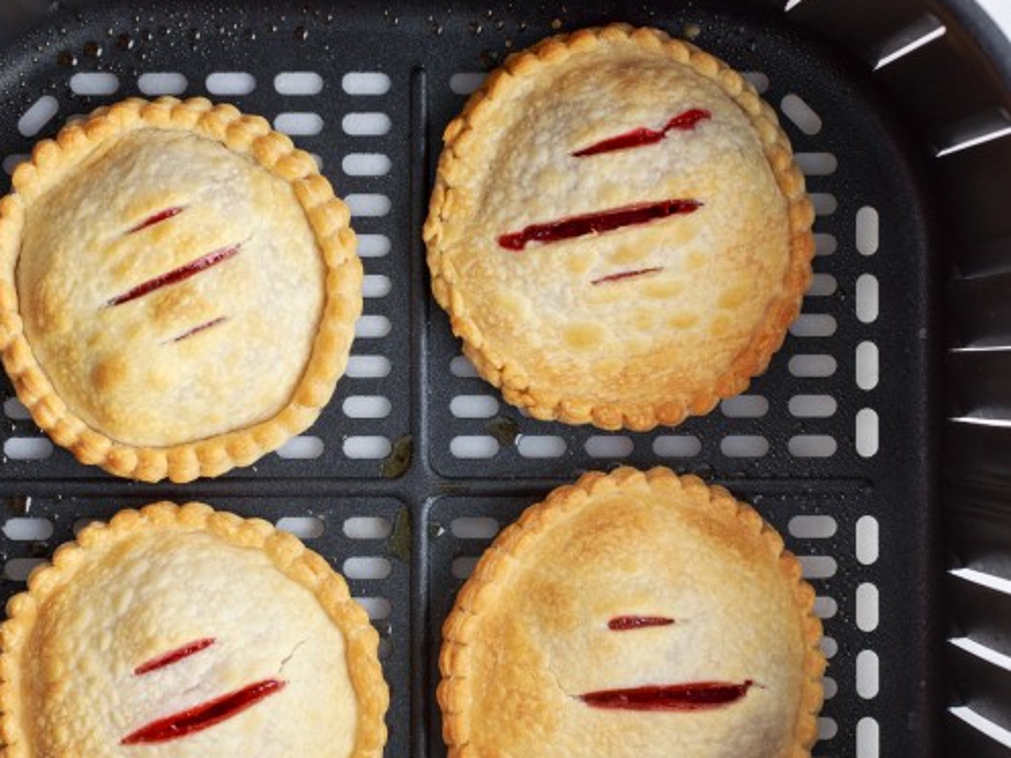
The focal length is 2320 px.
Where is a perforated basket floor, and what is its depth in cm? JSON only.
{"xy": [429, 526], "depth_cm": 49.8}
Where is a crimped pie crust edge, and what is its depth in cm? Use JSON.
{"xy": [459, 681], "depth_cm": 48.8}
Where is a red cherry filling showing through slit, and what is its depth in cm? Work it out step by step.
Location: (596, 223)
Edges: (498, 243), (698, 202)
Size in the image = sqrt((698 - 498)**2 + (243 - 202)**2) = 204 px
Physical size ~ 4.2 cm
Depth = focal length * physical size / size in the image = 2320 * 4.2 / 204 = 47.8 cm
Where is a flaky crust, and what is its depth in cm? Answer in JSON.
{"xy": [533, 701], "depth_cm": 48.5}
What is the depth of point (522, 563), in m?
0.491
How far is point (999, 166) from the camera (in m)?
0.471
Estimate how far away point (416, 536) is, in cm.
49.7
